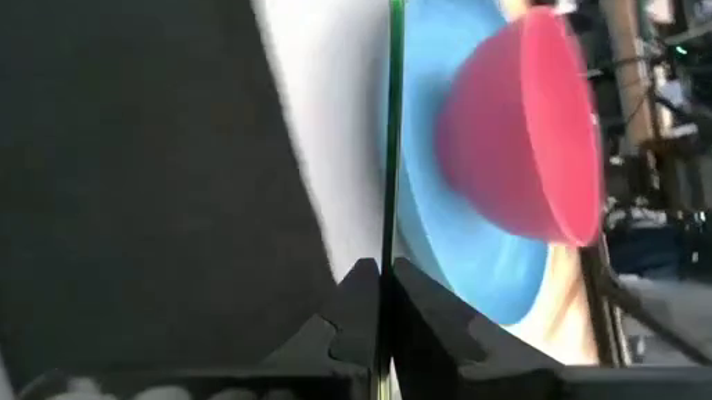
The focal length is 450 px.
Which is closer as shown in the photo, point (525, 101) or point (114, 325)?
point (114, 325)

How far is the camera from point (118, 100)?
0.461 feet

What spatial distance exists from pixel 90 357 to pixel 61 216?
4.1 cm

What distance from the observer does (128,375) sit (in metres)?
0.035

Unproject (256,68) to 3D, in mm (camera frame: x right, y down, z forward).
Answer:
(-41, -55, 187)

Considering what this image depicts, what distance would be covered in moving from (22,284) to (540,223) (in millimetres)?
237

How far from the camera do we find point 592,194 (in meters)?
0.321

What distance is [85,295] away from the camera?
0.415 feet

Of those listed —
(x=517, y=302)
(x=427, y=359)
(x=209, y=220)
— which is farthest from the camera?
(x=517, y=302)

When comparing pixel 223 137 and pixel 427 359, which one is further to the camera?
pixel 223 137

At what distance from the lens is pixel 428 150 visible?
298 millimetres

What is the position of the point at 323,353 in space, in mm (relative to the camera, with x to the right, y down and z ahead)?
(-5, 21, 62)

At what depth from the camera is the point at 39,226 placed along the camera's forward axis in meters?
0.120

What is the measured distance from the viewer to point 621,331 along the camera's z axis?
0.683m

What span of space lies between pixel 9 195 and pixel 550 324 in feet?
1.648

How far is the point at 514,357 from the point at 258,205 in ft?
0.441

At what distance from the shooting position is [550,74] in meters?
0.323

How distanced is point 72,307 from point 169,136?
2.44 inches

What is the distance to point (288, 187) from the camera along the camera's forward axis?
0.635ft

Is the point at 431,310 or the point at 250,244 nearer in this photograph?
the point at 431,310

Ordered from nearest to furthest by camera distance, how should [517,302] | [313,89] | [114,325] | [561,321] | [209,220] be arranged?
[114,325] < [209,220] < [313,89] < [517,302] < [561,321]

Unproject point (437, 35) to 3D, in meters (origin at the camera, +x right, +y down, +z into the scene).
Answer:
(0.056, -0.115, 0.314)

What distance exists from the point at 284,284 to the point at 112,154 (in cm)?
8.3
